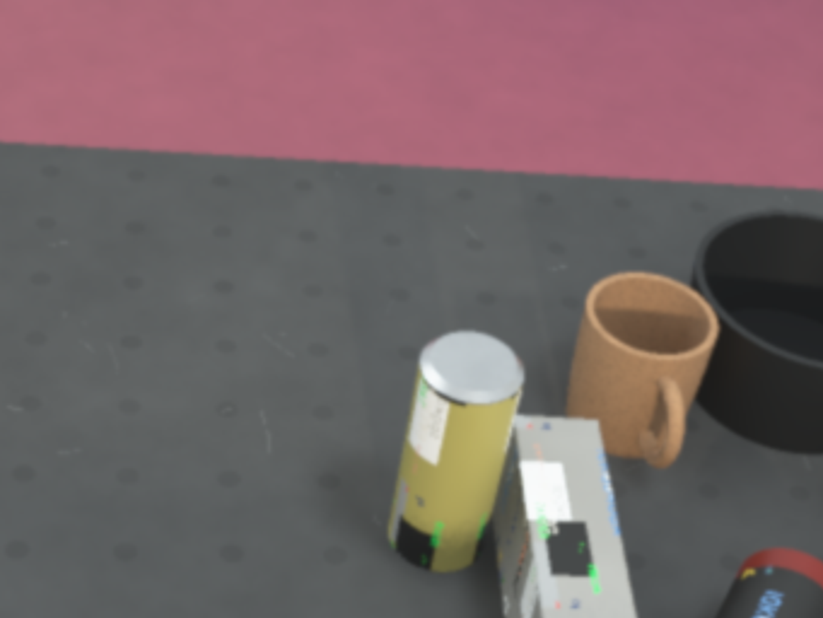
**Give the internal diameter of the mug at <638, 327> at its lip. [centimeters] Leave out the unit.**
6.9

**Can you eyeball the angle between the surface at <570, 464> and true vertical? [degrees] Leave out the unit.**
90

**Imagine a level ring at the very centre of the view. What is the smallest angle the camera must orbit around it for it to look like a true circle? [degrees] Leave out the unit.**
51

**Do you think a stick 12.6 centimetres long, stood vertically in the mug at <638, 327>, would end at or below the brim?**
Nope.

